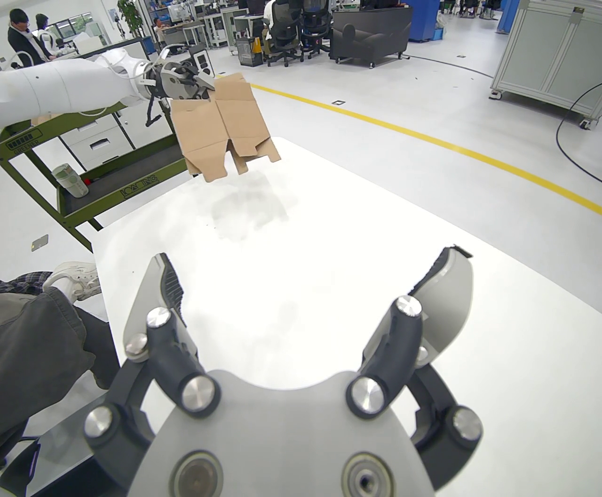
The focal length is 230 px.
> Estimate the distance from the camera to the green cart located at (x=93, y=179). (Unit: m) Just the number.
0.990
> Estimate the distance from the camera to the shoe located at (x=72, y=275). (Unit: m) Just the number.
0.540
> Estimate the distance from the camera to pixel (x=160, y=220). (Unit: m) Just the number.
0.538
